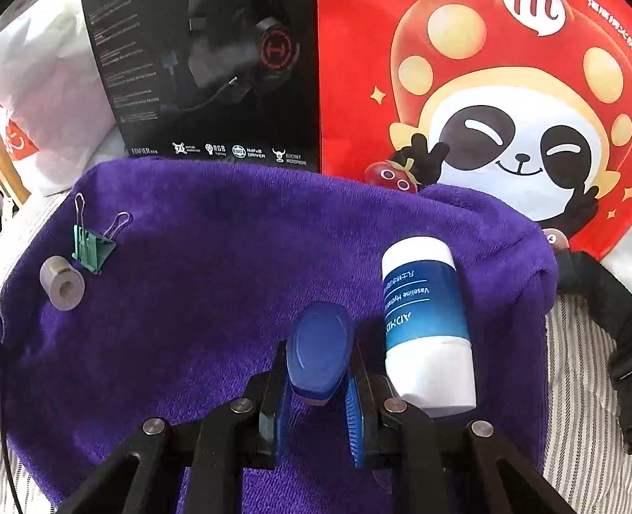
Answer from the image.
How much farther from the viewer is the spot at (295, 267) than the blue cap near (320, 350)?
Options: 6 cm | 3 cm
6 cm
Going by depth from the camera, is the spot at (268, 454) the nearer one relative to the green clip near (91, 244)?
Options: No | Yes
Yes
What distance separates the spot at (392, 172) from the camera?
Options: 5 cm | 16 cm | 8 cm | 11 cm
16 cm
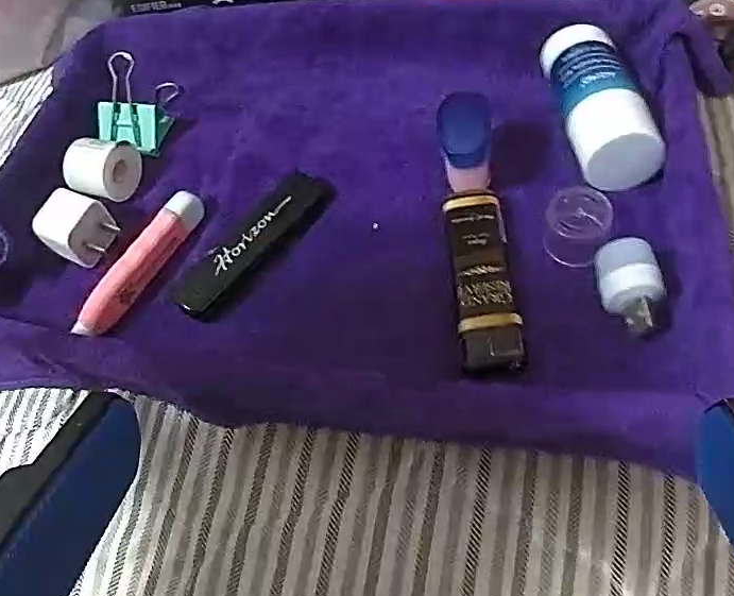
How much farther from the viewer is the purple towel near (362, 83) than the white bottle near (603, 105)?
Options: 14 cm | 5 cm | 8 cm
8 cm
What distance separates the dark tube near (489, 287) from the camera?
Options: 13 cm | 24 cm
24 cm
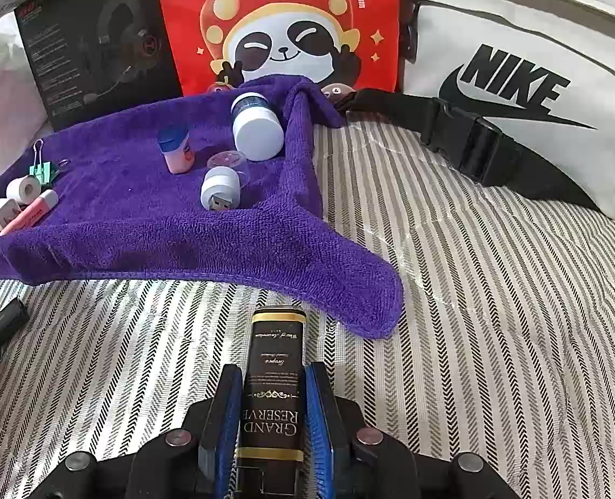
How much farther from the viewer is the striped bed near (484, 328) than the black-and-gold box near (274, 403)?
Options: 3 cm | 5 cm
3 cm
What distance separates the spot at (433, 279) from the camera?
Options: 10 cm | 16 cm
16 cm
